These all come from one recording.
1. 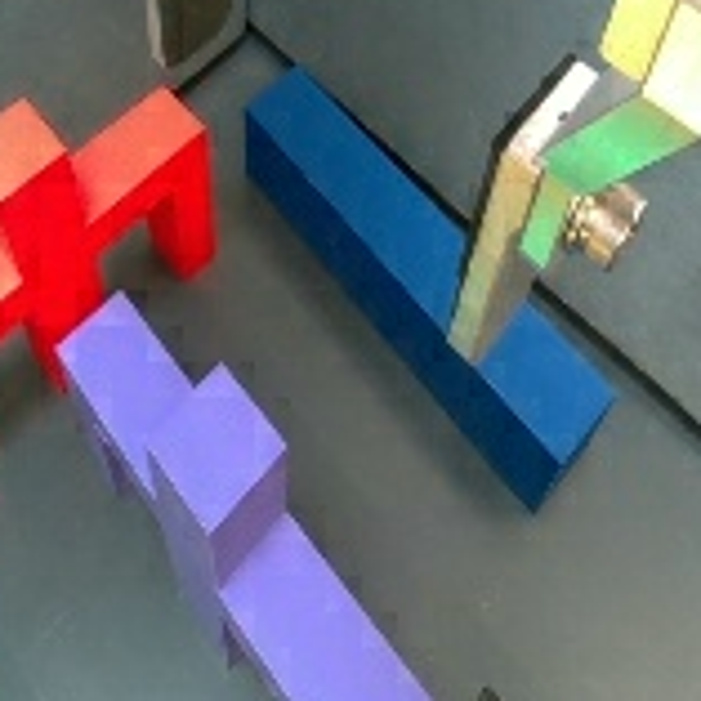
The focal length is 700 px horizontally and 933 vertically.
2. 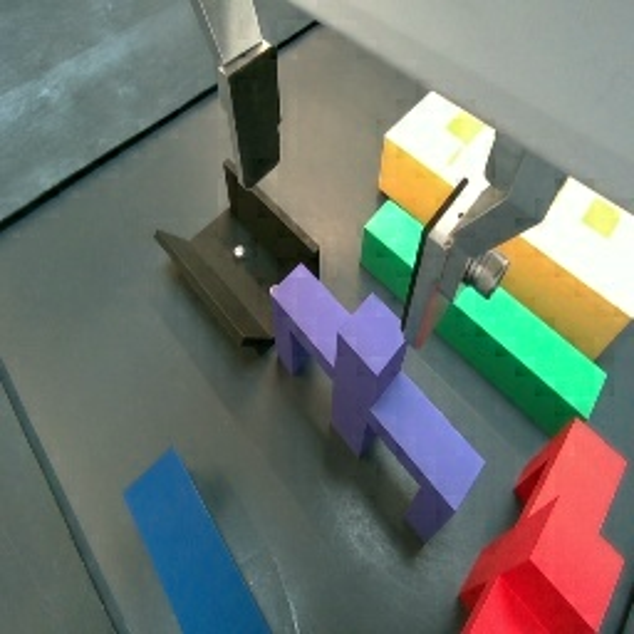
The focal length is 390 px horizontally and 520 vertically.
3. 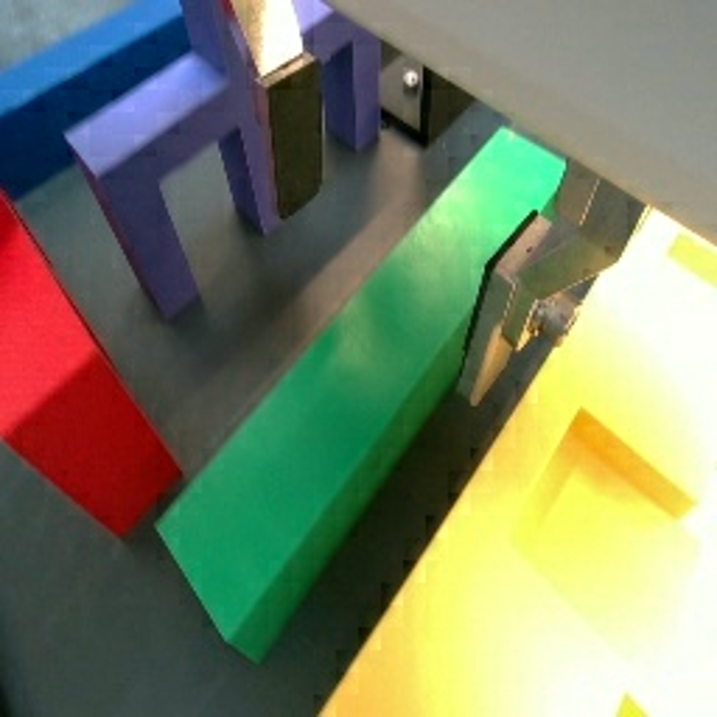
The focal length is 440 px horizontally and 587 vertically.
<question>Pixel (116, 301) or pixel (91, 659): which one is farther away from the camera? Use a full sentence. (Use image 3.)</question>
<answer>Of pixel (116, 301) and pixel (91, 659), the more distant from the viewpoint is pixel (116, 301).</answer>
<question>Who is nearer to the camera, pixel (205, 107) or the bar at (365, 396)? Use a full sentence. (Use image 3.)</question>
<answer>Of the bar at (365, 396) and pixel (205, 107), the one nearer the lens is the bar at (365, 396).</answer>
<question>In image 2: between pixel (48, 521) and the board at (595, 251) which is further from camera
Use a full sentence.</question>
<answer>Between pixel (48, 521) and the board at (595, 251), the object deeper in the scene is the board at (595, 251).</answer>
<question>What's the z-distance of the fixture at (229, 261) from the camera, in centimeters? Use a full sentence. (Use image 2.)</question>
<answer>From the lens, the fixture at (229, 261) is about 36.2 cm away.</answer>
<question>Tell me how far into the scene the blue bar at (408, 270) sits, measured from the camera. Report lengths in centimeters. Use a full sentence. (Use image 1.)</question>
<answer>The distance from the camera to the blue bar at (408, 270) comes out to 31.3 cm.</answer>
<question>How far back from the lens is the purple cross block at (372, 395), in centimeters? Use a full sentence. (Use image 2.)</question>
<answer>The purple cross block at (372, 395) lies at roughly 22.3 cm from the camera.</answer>
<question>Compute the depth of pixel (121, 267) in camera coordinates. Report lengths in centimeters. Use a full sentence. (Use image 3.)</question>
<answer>Pixel (121, 267) appears at a camera distance of 23.8 cm.</answer>
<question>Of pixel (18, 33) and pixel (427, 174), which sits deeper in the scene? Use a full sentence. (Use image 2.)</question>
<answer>Comparing pixel (18, 33) with pixel (427, 174), the object at greater depth is pixel (18, 33).</answer>
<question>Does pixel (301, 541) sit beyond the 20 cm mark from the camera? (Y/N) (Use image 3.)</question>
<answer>N</answer>
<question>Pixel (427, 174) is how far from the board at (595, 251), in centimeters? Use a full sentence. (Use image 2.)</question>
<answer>The Euclidean distance from the board at (595, 251) to pixel (427, 174) measures 14.3 cm.</answer>
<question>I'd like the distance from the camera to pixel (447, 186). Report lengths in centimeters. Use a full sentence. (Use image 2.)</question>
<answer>From the lens, pixel (447, 186) is about 34.6 cm away.</answer>
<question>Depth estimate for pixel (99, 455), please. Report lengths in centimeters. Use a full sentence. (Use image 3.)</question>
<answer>The depth at pixel (99, 455) is 14.6 cm.</answer>
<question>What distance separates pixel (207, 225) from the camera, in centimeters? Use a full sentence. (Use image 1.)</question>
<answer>The range from the camera to pixel (207, 225) is 33.7 cm.</answer>
